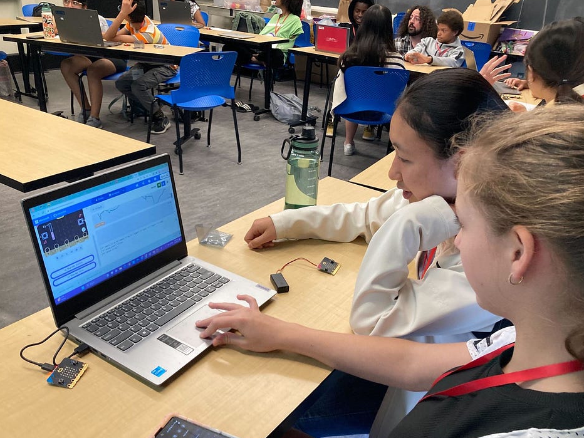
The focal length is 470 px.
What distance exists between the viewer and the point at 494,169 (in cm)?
57

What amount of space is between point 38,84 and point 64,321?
399 centimetres

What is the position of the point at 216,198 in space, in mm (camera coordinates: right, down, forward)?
(-511, -135, 3165)

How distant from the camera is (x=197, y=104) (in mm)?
3448

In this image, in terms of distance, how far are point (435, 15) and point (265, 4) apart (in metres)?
2.48

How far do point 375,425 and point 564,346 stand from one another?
0.59m

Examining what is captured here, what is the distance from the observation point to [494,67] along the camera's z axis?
2644 mm

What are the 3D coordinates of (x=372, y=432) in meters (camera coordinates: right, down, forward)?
(0.18, 0.47, 1.03)

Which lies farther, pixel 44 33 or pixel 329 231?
pixel 44 33

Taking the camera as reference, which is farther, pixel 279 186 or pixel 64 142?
pixel 279 186

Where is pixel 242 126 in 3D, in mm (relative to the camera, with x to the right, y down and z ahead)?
(-503, -948, 4796)

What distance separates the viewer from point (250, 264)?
1.15 m

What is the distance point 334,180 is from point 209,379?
40.9 inches

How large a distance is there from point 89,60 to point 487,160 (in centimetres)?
461

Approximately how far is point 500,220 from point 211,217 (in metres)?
2.46

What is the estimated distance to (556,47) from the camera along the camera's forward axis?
7.50ft

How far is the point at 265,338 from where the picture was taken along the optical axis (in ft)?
2.80

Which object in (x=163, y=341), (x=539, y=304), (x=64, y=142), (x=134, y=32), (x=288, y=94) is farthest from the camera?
(x=288, y=94)

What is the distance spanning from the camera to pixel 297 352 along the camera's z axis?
86 centimetres

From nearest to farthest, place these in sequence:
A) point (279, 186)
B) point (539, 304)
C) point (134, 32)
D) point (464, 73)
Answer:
point (539, 304) → point (464, 73) → point (279, 186) → point (134, 32)

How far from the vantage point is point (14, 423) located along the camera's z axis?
69 centimetres

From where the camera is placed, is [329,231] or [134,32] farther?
[134,32]

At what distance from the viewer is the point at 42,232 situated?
78cm
